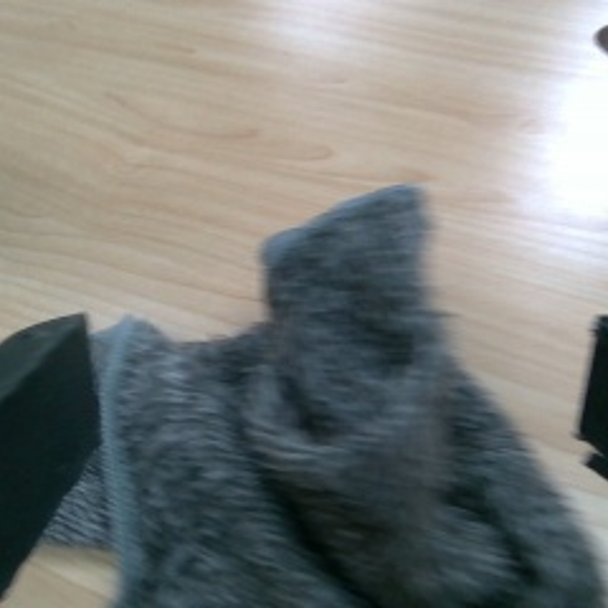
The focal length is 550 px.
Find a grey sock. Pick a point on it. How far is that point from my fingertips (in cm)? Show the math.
Where the fingertips would meet: at (335, 346), depth ≈ 11.2 cm
Grey sock: at (328, 467), depth ≈ 12.3 cm
Forward = object depth - fingertip depth = 12.3 - 11.2 = 1.1 cm
Right of the fingertips ≈ -0.1 cm
Down from the fingertips ≈ 2.8 cm
Straight-line distance = sqrt(forward^2 + right^2 + down^2) = sqrt(1.1^2 + (-0.1)^2 + 2.8^2) = 3.0 cm
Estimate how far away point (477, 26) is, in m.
0.340
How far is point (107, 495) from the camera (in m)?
0.164
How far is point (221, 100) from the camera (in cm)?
30.4
